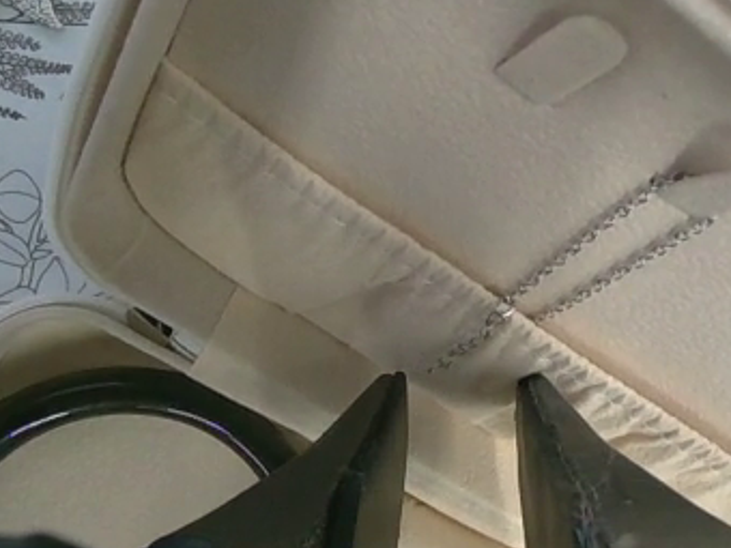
Between the surface at (519,33) and the surface at (78,473), the one that comes first in depth is the surface at (519,33).
The estimated depth of the surface at (557,342) from the camera is 13.4 cm.
Depth-wise, of the surface at (549,166) and the surface at (183,359), the nearer is the surface at (549,166).
From where the picture was taken, the surface at (607,383) is about 13.6 cm away.
The surface at (443,349) sits 14.2 cm from the camera.
distance from the surface at (557,342) to the surface at (519,33) is roughly 5.6 cm
The 3D distance between the surface at (607,383) and the surface at (549,166) comes to 4.5 cm.
